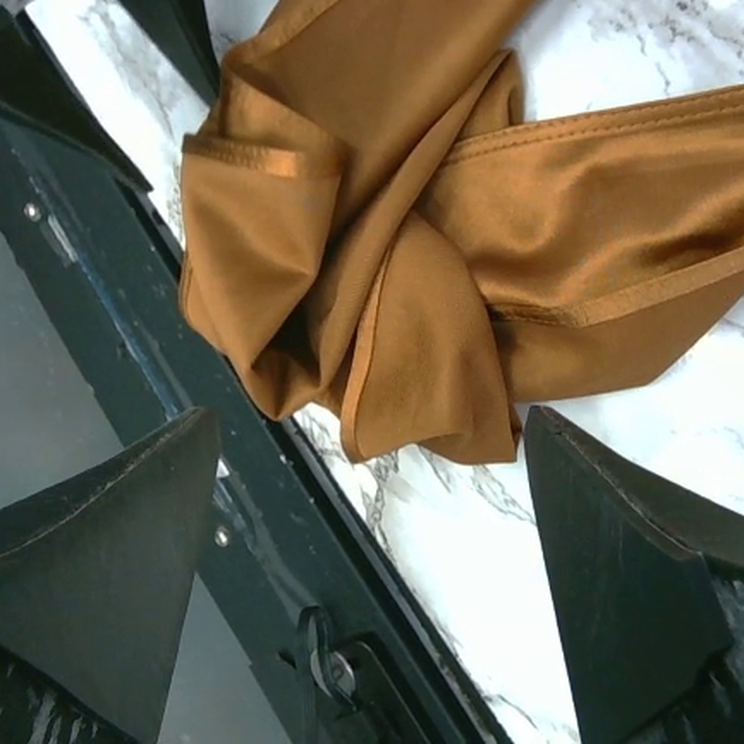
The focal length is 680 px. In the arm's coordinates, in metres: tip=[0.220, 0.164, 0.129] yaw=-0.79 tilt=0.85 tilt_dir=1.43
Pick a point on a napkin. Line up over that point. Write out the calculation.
Napkin: pixel (495, 212)
Spot straight below the gripper: (545, 337)
Error right in the image ≈ -0.022 m
Error up in the image ≈ 0.042 m
Image right, in the arm's axes = (cos(yaw), sin(yaw)) = (cos(-0.79), sin(-0.79)) = (0.704, -0.710)
Image up, in the arm's axes = (-sin(yaw), cos(yaw)) = (0.710, 0.704)
Move = error right × image right + error up × image up = -0.022 × (0.704, -0.710) + 0.042 × (0.710, 0.704) = (0.014, 0.045) m
New position = tip + move = (0.220, 0.164) + (0.014, 0.045) = (0.234, 0.209) m
Length of the move = √(0.014² + 0.045²) = 0.047 m
Already lined up (within 0.02 m)? 0.047 ≥ 0.02, so no
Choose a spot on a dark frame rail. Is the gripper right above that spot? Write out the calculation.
Dark frame rail: pixel (100, 263)
Spot straight below the gripper: (545, 337)
Error right in the image ≈ -0.291 m
Error up in the image ≈ 0.006 m
Image right, in the arm's axes = (cos(yaw), sin(yaw)) = (cos(-0.79), sin(-0.79)) = (0.704, -0.710)
Image up, in the arm's axes = (-sin(yaw), cos(yaw)) = (0.710, 0.704)
Move = error right × image right + error up × image up = -0.291 × (0.704, -0.710) + 0.006 × (0.710, 0.704) = (-0.201, 0.211) m
New position = tip + move = (0.220, 0.164) + (-0.201, 0.211) = (0.019, 0.375) m
Length of the move = √((-0.201)² + 0.211²) = 0.291 m
Lined up (within 0.02 m)? 0.291 ≥ 0.02, so no
